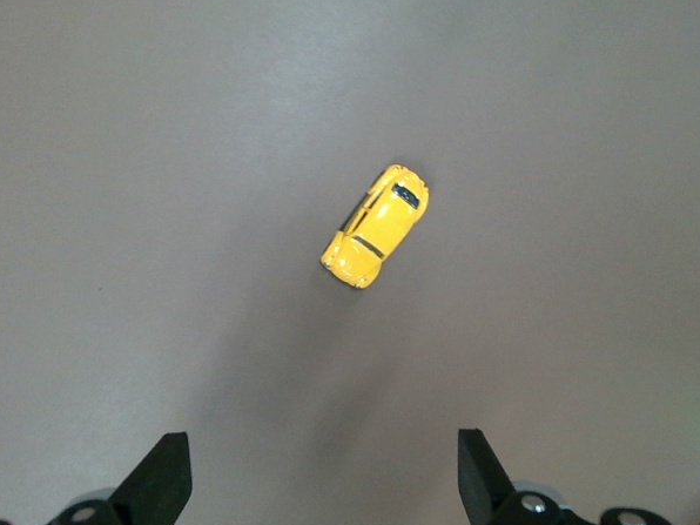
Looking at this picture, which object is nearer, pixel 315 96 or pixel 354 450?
pixel 315 96

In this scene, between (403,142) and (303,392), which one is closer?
(403,142)

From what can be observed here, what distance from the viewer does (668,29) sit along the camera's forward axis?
0.381 meters

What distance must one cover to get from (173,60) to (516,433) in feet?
1.498

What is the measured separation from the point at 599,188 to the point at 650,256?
0.285ft

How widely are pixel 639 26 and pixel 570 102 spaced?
83mm

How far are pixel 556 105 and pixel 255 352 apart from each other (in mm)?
339

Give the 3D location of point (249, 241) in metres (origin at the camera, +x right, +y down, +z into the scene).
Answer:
(-0.085, -0.018, 0.387)

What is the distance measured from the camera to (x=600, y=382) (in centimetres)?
44.5

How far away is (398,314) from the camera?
41.2cm

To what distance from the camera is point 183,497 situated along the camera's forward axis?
14.2 cm

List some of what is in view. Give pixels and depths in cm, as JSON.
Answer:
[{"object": "car", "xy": [376, 226], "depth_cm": 36.5}]

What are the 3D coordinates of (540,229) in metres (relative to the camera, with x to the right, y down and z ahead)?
(0.172, -0.030, 0.407)

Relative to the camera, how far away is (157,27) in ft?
1.140

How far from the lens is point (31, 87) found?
0.348 metres

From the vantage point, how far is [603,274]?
42.1 cm

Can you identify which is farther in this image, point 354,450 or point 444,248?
point 354,450

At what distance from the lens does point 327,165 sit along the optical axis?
380mm
